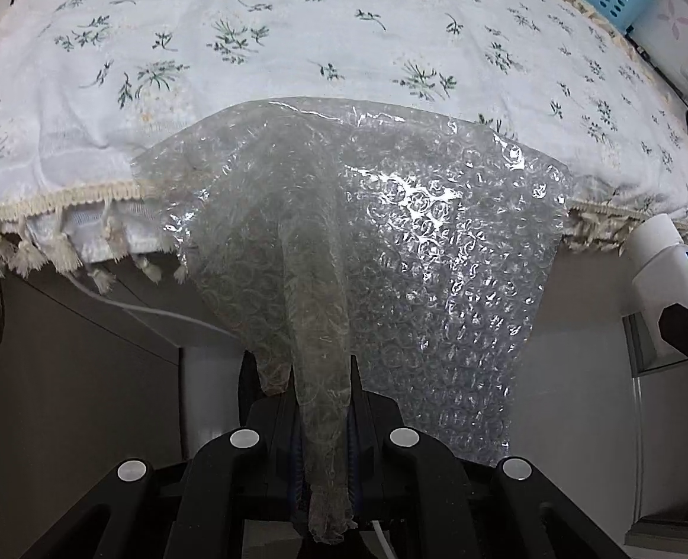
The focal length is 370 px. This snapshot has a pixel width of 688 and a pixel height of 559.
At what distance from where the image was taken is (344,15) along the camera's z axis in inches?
8.14

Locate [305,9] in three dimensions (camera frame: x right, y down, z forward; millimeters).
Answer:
(-23, -188, 202)

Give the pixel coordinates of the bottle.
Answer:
(663, 269)

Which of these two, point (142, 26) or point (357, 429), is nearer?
point (357, 429)

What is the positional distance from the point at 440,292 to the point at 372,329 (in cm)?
3.2

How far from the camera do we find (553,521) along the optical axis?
0.050m

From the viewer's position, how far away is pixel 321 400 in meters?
0.097

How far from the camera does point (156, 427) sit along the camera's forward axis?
586 mm

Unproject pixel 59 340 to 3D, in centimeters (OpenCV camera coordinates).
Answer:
(-28.3, 6.0, 28.0)

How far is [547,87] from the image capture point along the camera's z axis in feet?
0.754

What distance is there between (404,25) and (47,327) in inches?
15.80

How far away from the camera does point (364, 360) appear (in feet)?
0.437

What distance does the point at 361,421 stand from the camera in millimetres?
84

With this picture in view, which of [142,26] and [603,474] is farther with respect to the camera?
[603,474]

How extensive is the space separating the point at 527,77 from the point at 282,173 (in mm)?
226

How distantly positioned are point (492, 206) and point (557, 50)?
0.895 feet

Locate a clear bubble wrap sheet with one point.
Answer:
(385, 227)

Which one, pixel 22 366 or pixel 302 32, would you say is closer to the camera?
pixel 302 32

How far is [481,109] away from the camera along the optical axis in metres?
0.191
